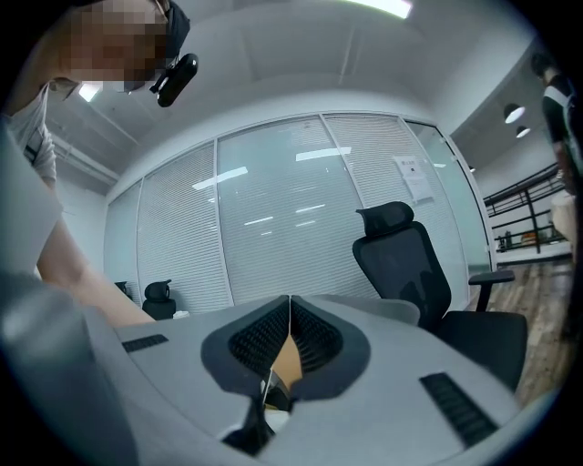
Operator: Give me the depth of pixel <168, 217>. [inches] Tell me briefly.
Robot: The camera is 38.8 inches from pixel <168, 217>.
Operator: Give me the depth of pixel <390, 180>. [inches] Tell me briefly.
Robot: The camera is 39.4 inches from pixel <390, 180>.
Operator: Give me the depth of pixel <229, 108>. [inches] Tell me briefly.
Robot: The camera is 48.9 inches from pixel <229, 108>.
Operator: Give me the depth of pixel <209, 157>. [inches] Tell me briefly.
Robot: The camera is 43.5 inches from pixel <209, 157>.
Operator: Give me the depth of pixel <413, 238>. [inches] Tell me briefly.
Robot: The camera is 23.2 inches from pixel <413, 238>.
